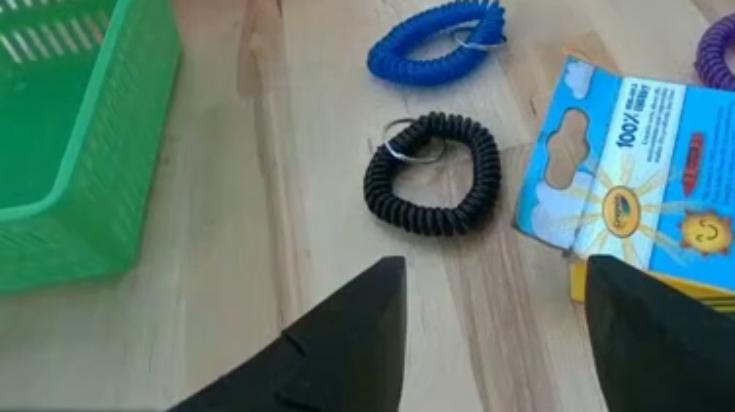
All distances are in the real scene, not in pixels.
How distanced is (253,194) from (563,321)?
123mm

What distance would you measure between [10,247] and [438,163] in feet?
0.456

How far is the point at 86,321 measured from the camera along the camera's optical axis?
0.756 ft

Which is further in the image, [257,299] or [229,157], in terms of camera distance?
[229,157]

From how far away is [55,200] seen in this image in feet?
0.609

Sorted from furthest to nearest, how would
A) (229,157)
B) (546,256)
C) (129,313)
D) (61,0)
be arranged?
(61,0), (229,157), (129,313), (546,256)

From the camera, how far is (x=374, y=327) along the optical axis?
7.9cm

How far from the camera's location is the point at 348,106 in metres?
0.260

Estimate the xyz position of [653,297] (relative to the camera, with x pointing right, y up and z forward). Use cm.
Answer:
(3.9, -1.3, 8.4)

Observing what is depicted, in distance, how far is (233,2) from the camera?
0.320 metres

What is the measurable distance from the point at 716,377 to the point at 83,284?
0.222 m

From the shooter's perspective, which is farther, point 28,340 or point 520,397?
point 28,340

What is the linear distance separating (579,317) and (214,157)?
15.4cm

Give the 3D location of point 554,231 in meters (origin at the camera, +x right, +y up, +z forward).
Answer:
(0.053, -0.007, 0.174)

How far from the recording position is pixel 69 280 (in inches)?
9.21

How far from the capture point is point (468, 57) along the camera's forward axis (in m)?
0.249

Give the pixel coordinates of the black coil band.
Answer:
(434, 176)

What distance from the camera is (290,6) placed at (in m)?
0.309
